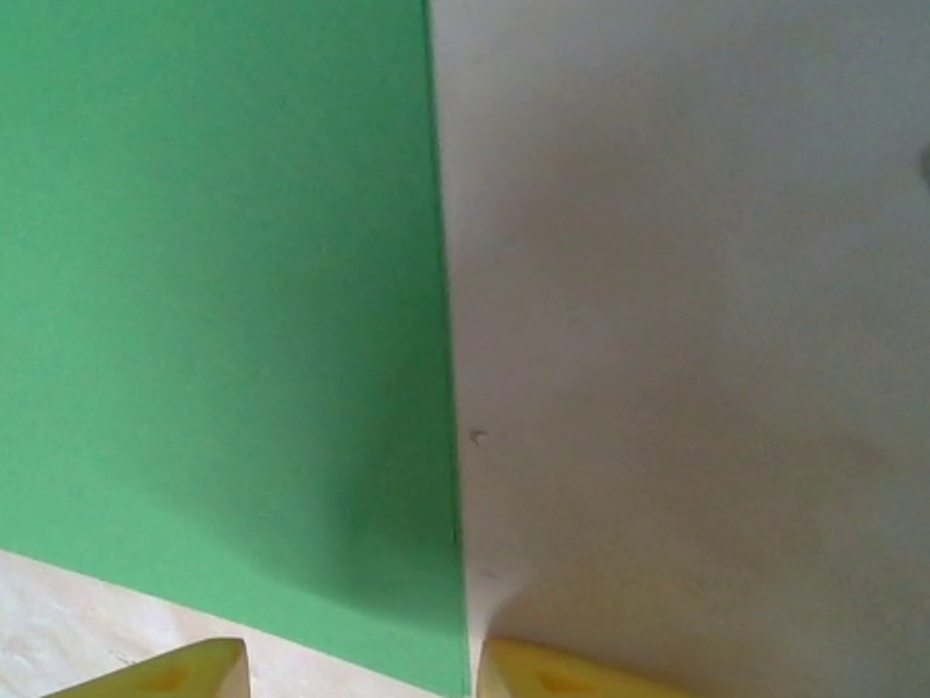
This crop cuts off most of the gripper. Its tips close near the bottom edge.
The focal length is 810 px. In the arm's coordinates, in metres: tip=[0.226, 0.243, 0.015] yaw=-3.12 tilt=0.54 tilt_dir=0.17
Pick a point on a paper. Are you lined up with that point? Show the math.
Paper: pixel (177, 243)
Where the gripper would land: (392, 641)
Offset right in the image ≈ -0.026 m
Offset up in the image ≈ 0.047 m
Image right, in the arm's axes = (cos(yaw), sin(yaw)) = (cos(-3.12), sin(-3.12)) = (-1.000, -0.022)
Image up, in the arm's axes = (-sin(yaw), cos(yaw)) = (0.022, -1.000)
Move = offset right × image right + offset up × image up = -0.026 × (-1.000, -0.022) + 0.047 × (0.022, -1.000) = (0.027, -0.046) m
Goal = tip + move = (0.226, 0.243) + (0.027, -0.046) = (0.253, 0.197) m
Length of the move = √(0.027² + (-0.046)²) = 0.053 m
Lined up (within 0.02 m)? 0.053 ≥ 0.02, so no
